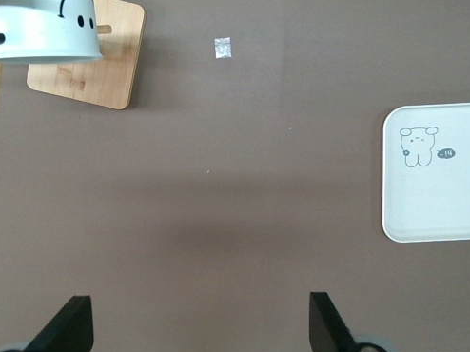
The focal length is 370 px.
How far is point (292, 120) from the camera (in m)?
0.578
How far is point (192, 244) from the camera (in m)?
0.613
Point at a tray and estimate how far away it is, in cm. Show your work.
Pixel: (455, 159)
Edges: (455, 104), (455, 239)
Apparent span = 239 - 104 = 135 px
Physical span ~ 21.8 cm
Depth = focal length * physical span / apparent span = 370 * 21.8 / 135 = 59.7 cm
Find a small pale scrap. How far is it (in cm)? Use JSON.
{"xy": [222, 44], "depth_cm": 56.3}
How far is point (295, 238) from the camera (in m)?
0.608
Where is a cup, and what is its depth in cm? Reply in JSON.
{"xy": [40, 21], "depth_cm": 28.8}
